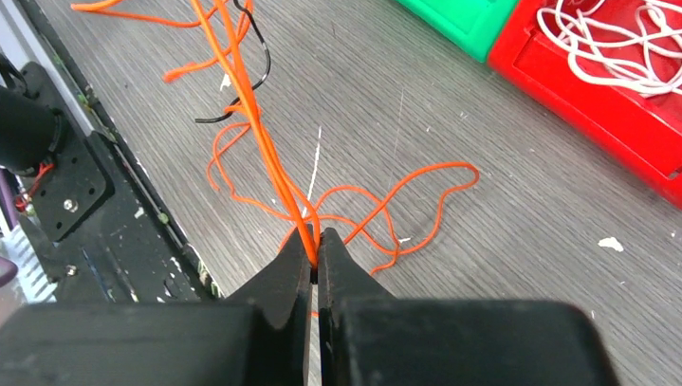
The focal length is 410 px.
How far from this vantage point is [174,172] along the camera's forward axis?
1.038ft

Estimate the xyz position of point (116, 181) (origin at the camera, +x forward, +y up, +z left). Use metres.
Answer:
(0.331, 0.009, 0.187)

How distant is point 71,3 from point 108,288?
319 mm

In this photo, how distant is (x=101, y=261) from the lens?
312 mm

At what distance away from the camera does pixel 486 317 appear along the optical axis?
0.035 m

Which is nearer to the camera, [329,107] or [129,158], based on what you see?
[329,107]

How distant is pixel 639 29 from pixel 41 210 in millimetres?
450

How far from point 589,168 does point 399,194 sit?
4.13 inches

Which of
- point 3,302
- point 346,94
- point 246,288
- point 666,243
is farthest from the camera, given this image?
point 3,302

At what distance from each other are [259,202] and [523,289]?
172 mm

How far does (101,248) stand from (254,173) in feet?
0.466

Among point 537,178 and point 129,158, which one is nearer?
point 537,178

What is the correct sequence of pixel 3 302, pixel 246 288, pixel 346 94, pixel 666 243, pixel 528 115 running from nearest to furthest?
pixel 246 288 → pixel 666 243 → pixel 528 115 → pixel 346 94 → pixel 3 302

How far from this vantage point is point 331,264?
0.343 ft

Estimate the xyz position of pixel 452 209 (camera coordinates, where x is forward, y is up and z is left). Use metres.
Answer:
(0.246, -0.009, -0.066)

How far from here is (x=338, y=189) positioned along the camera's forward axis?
0.271 meters

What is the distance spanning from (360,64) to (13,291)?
339 mm

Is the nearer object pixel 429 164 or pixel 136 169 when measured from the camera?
pixel 429 164

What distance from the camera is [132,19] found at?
380 millimetres

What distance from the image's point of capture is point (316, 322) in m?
0.112

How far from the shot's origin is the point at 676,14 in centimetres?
22.7

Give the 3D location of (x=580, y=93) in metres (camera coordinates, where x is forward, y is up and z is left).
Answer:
(0.200, 0.048, -0.114)

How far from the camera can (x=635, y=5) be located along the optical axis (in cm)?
23.5
